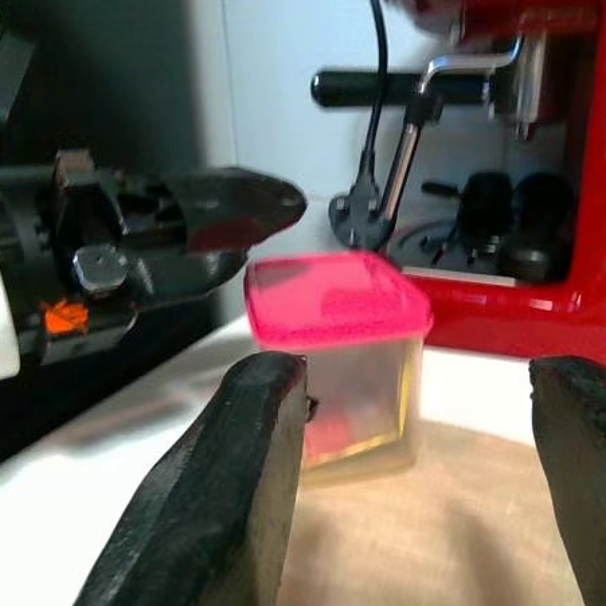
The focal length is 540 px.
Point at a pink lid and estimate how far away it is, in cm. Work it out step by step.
Location: (329, 298)
Edge pixels: (247, 309), (419, 290)
Span in pixels = √((419 − 247)² + (309 − 290)²) = 173 px
Actual span ≈ 6.8 cm
Depth = focal length × actual span ÷ span in pixels = 540 × 6.8 ÷ 173 = 21.2 cm
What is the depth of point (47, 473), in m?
0.211
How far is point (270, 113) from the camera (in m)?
0.571
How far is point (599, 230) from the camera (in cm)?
28.5
